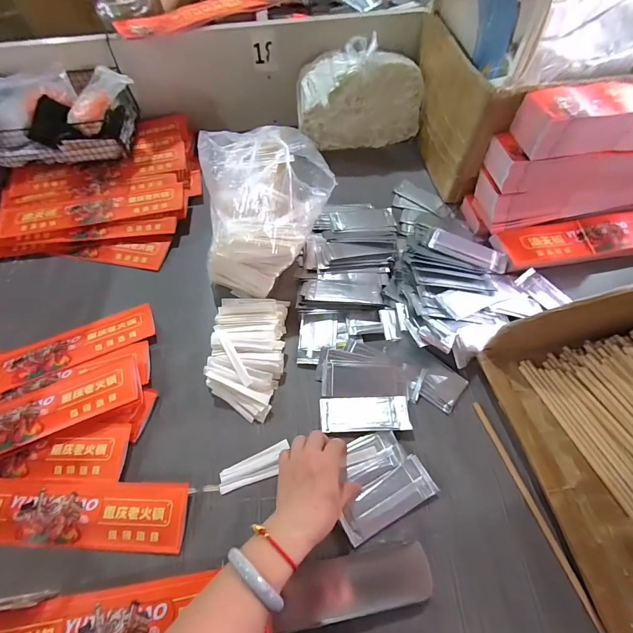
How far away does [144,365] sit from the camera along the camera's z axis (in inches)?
20.13

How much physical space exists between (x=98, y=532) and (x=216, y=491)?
5.66 inches

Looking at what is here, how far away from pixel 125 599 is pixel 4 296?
1.769ft

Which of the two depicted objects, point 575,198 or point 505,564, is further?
point 575,198

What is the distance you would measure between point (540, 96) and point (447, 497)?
0.561 metres

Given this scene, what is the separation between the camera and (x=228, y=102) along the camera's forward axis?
2.428ft

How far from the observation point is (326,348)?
0.516 metres

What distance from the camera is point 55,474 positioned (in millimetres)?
448

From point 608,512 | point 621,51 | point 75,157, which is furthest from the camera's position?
point 75,157

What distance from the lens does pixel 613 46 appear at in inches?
21.18

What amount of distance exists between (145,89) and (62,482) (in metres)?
0.717

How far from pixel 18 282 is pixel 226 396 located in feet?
1.508

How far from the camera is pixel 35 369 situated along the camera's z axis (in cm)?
50.9

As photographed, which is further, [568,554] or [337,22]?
[337,22]

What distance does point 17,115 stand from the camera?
0.625 metres

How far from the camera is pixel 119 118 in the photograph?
64.7 cm

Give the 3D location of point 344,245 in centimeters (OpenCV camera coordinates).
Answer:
(4.8, -12.2, 58.6)

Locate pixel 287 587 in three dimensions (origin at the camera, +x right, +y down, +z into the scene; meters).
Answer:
(-0.032, 0.298, 0.377)

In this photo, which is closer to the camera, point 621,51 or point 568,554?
point 568,554

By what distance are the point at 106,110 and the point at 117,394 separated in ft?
1.693

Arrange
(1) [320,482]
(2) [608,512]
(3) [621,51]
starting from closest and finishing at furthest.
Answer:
(1) [320,482], (2) [608,512], (3) [621,51]

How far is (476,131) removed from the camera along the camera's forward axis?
1.810 feet

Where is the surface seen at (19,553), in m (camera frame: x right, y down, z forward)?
(-0.356, 0.284, 0.411)
